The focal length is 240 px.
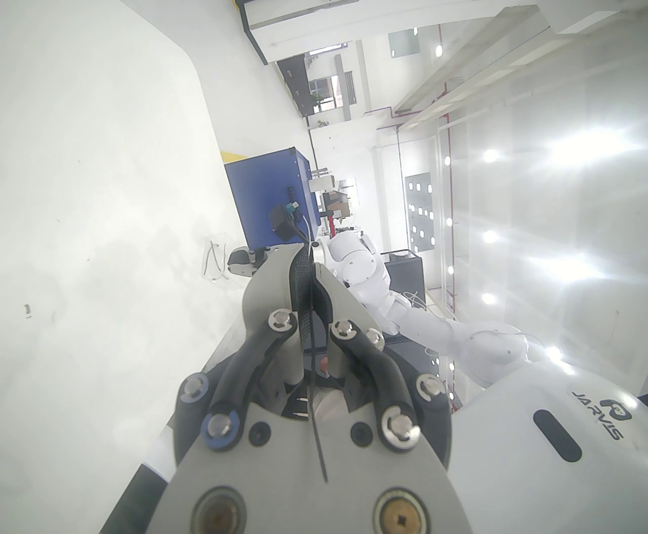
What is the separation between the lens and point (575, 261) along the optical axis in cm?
320.6

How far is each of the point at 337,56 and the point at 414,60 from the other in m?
1.748

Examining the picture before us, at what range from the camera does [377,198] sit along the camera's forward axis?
6652 mm

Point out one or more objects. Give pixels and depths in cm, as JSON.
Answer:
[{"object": "blue cabinet", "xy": [268, 177], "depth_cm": 91.4}]

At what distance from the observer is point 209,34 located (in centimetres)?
229.5

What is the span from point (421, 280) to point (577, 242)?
297.7 cm

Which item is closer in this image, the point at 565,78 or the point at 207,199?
the point at 207,199

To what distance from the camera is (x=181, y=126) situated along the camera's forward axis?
0.463 metres

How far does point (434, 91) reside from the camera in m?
5.454

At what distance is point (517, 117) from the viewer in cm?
368.2

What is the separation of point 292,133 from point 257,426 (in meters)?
6.037

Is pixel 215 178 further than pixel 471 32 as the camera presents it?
No

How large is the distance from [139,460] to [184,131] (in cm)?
54.1

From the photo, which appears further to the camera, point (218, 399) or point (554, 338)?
point (554, 338)

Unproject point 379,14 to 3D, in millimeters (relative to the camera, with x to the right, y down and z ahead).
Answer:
(953, -3701, 3292)

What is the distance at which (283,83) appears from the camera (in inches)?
205.13

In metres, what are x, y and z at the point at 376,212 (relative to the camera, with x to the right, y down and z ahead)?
(1.710, -1.511, 6.719)

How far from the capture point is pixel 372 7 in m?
3.174
